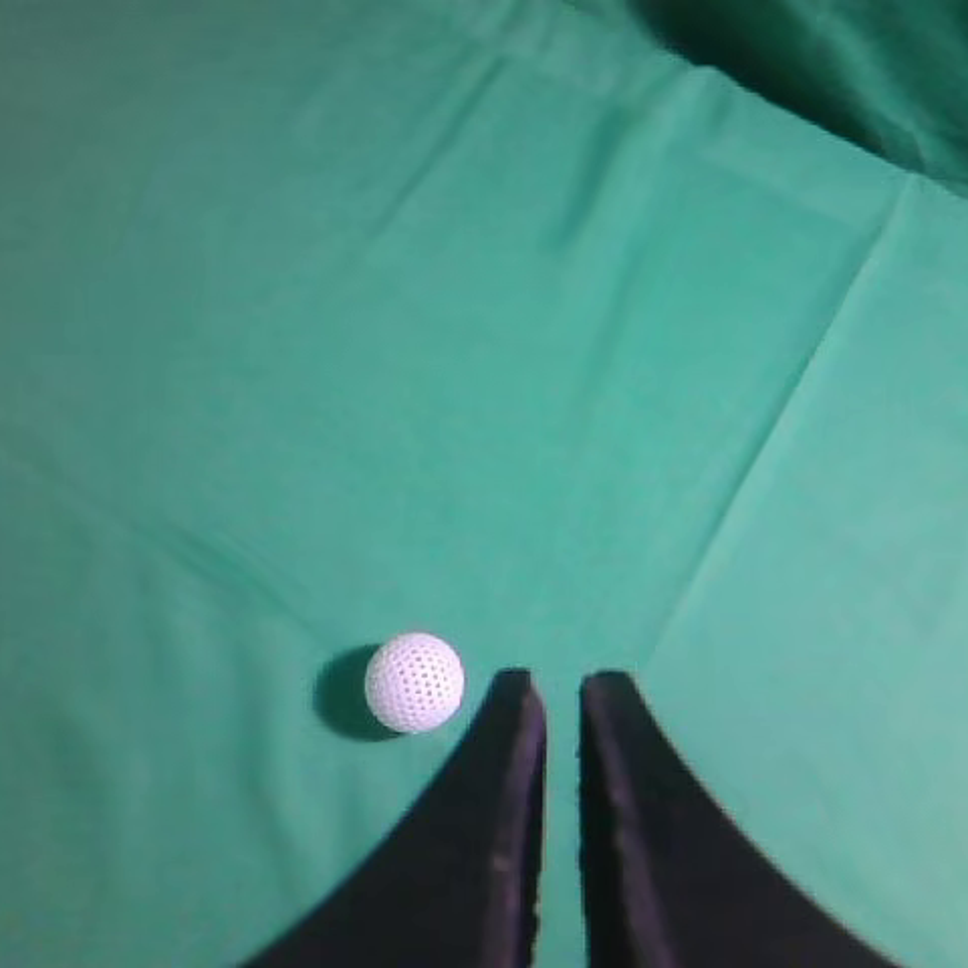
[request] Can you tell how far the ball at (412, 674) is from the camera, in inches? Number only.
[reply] 15.7
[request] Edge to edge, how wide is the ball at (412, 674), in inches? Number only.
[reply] 1.5
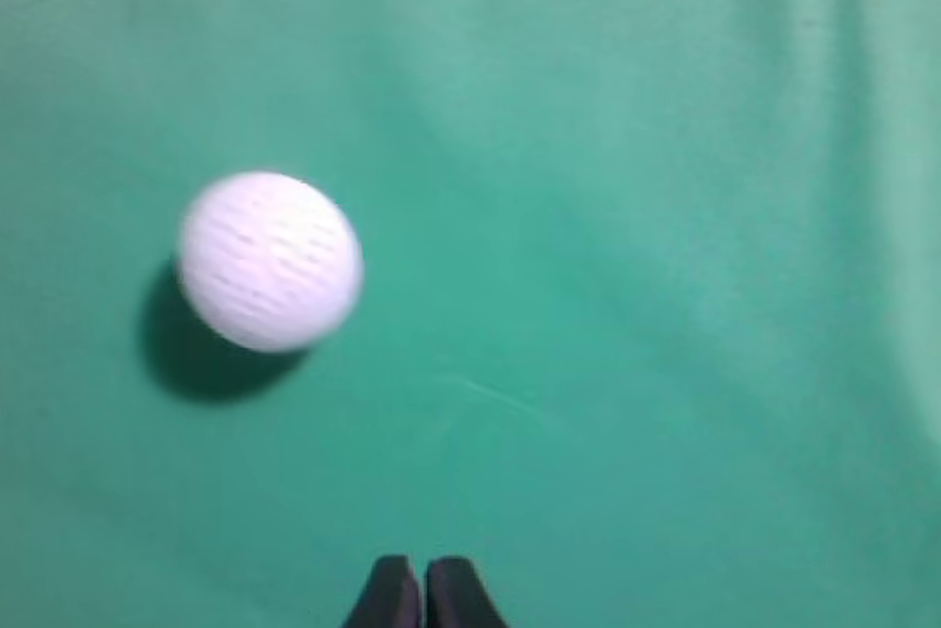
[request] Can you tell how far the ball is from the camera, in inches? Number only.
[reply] 6.8
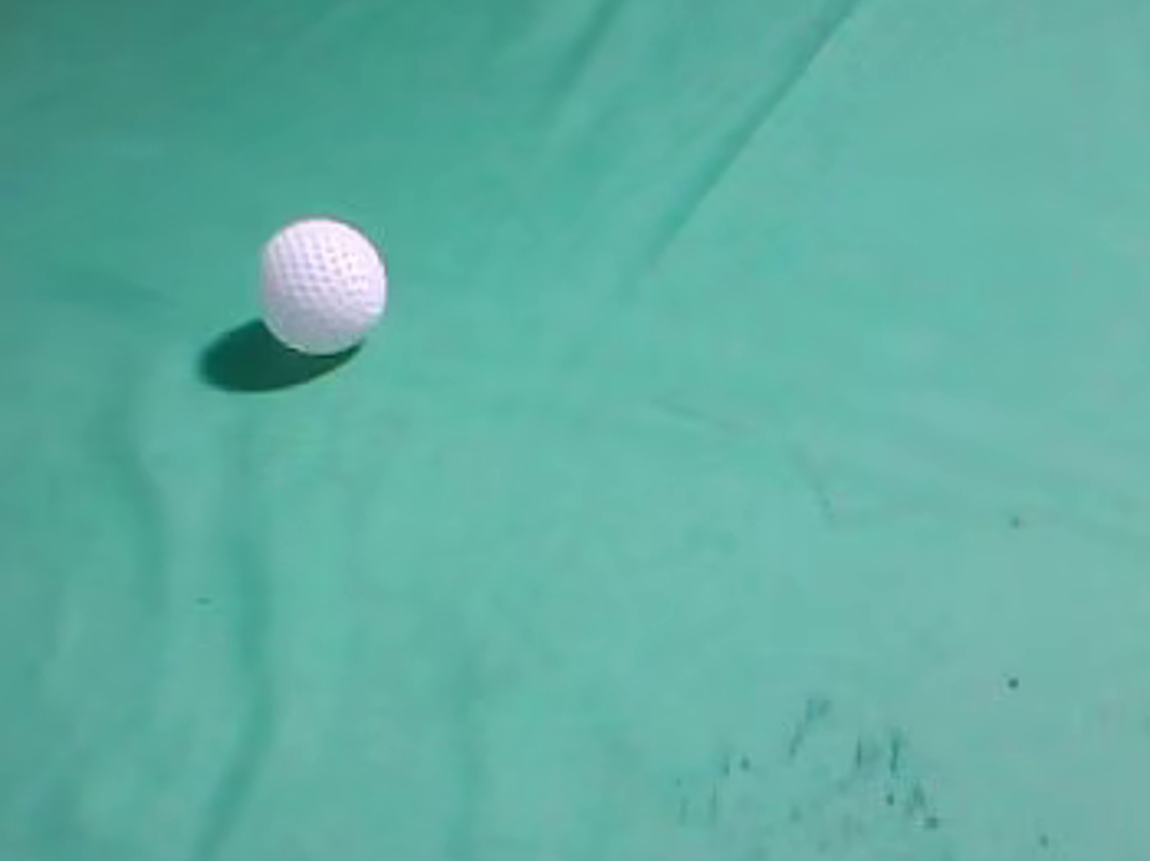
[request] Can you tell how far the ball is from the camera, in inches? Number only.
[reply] 18.9
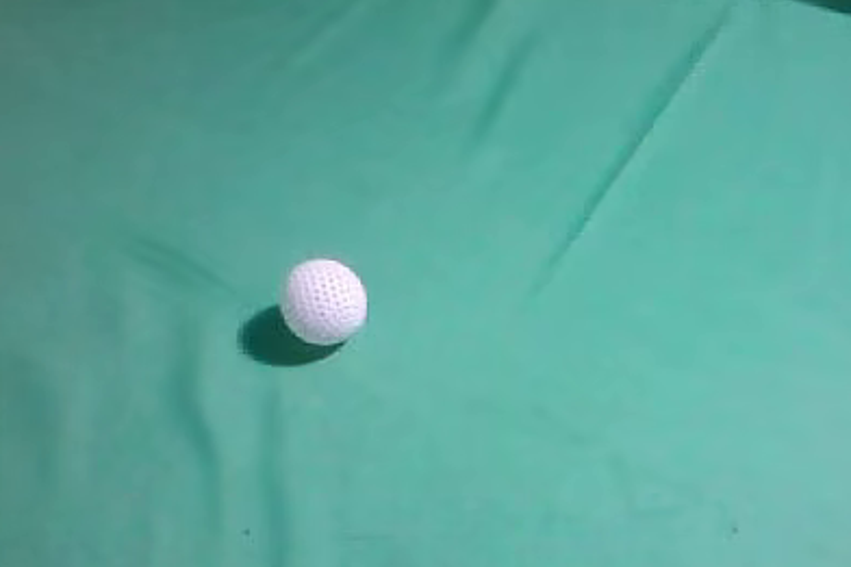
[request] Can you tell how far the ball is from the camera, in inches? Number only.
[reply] 19.4
